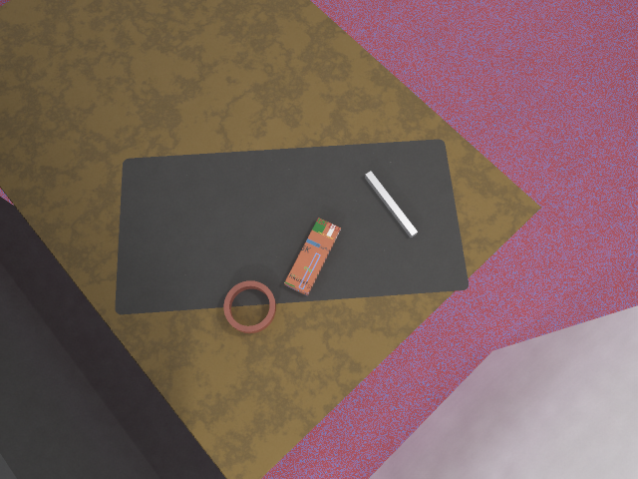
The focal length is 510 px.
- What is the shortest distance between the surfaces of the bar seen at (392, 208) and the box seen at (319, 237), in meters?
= 0.11
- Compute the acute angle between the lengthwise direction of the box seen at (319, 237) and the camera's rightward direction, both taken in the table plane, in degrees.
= 64
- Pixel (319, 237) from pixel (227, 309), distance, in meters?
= 0.23
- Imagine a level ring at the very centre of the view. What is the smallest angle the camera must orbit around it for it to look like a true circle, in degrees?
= 18
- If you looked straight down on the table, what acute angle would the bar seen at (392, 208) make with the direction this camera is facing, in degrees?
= 35
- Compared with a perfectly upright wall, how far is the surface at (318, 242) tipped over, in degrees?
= 90
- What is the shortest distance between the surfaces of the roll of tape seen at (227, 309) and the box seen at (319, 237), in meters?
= 0.03
